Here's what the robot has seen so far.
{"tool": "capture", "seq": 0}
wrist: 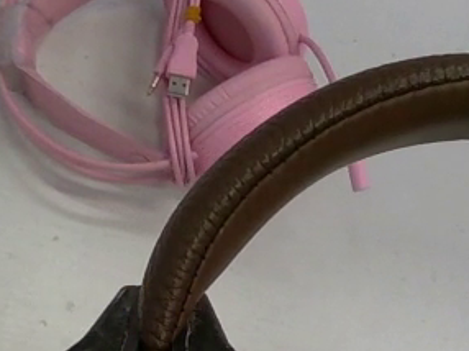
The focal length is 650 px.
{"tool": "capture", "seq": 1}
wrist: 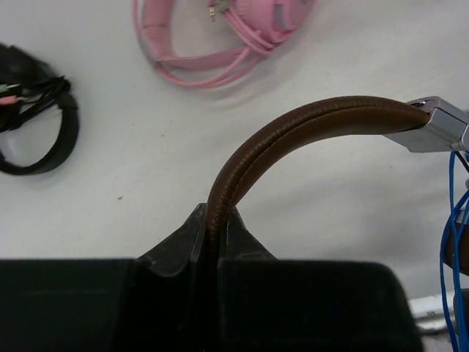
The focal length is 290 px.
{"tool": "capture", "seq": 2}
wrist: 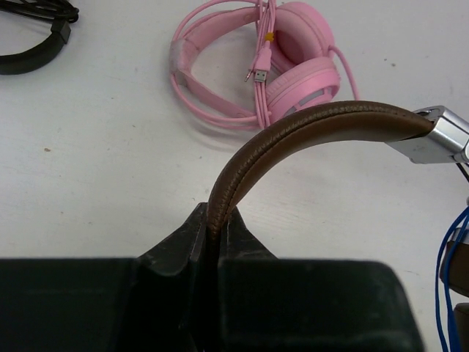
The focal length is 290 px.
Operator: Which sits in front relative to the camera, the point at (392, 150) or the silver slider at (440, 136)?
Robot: silver slider at (440, 136)
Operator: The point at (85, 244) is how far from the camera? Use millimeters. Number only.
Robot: 331
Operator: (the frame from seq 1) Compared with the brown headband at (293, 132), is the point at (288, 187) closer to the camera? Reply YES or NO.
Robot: NO
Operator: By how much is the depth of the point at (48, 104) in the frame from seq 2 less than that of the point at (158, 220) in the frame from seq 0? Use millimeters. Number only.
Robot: 90
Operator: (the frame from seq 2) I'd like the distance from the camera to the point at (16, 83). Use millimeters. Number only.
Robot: 355
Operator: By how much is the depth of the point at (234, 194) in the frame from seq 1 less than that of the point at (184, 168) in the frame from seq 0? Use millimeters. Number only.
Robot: 291
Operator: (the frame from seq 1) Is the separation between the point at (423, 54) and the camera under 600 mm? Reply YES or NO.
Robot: YES
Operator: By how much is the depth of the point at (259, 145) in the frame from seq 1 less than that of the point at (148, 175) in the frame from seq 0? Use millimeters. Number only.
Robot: 303
